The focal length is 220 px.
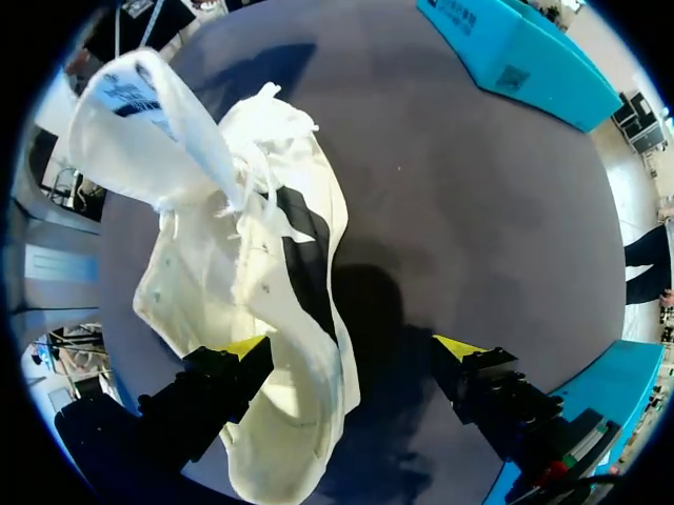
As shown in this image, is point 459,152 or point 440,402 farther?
point 459,152

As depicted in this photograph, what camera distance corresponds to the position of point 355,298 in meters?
0.176

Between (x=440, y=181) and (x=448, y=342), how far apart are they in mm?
146

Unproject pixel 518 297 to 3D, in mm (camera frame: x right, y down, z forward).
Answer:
(163, 37, 169)

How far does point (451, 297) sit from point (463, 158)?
136mm

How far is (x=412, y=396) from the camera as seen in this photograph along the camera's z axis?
165 mm

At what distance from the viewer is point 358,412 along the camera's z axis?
165 millimetres

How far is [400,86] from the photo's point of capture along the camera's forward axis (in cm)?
19.6

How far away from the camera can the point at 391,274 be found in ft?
0.579

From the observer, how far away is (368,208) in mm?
182

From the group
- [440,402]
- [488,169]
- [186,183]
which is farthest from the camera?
[488,169]

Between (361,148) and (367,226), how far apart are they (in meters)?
0.076

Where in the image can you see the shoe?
[264,274]

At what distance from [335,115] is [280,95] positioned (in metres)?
0.082

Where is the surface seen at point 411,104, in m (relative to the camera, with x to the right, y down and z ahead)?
(0.065, -0.168, 0.193)

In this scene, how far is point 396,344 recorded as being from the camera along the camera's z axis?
0.171 meters

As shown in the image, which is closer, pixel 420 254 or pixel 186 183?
pixel 186 183

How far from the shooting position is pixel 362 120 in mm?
192
